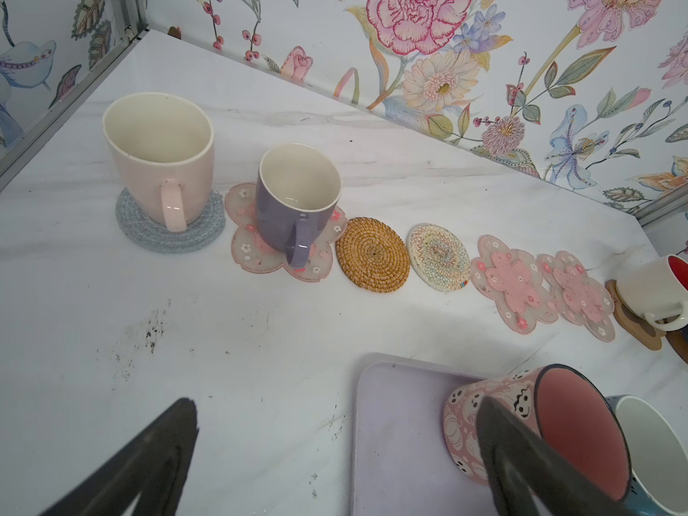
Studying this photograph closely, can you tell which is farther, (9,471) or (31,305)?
(31,305)

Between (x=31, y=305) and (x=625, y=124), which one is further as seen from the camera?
(x=625, y=124)

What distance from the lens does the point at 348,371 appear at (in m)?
0.306

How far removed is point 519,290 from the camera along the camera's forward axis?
455 mm

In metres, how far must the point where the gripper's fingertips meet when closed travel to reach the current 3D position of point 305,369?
0.208

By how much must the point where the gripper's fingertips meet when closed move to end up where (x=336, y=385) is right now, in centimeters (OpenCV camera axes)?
(-0.5, 7.1, 20.0)

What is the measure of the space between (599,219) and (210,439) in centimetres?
83.0

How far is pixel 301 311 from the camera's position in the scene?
1.047 feet

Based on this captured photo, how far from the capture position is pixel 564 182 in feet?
2.380

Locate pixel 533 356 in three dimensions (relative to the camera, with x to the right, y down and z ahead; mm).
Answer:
(258, 125, 405)

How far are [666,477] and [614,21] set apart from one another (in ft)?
1.945

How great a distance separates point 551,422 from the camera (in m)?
0.278

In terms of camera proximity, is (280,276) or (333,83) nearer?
(280,276)

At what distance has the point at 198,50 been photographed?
0.466m

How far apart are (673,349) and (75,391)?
84.1cm

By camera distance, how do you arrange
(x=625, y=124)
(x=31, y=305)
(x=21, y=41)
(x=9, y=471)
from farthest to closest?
(x=625, y=124), (x=21, y=41), (x=31, y=305), (x=9, y=471)

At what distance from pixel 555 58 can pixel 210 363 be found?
0.697m

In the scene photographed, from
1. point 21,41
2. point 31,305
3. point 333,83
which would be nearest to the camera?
point 31,305

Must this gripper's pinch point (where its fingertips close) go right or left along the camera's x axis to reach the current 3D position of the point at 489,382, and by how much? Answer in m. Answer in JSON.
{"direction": "right", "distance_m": 0.142}

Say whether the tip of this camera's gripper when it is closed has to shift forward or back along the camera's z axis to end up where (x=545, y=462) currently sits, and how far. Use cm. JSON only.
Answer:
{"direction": "back", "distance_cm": 2.6}

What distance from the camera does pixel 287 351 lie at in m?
0.294

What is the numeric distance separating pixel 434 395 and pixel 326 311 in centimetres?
14.6

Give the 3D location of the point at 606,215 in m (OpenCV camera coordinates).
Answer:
(0.605, -0.092, 0.683)

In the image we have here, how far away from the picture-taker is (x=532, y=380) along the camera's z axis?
9.13 inches

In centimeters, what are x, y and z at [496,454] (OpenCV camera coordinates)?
(4.5, 5.4, 8.8)

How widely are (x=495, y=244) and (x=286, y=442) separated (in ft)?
1.366

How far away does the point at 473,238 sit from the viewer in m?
0.479
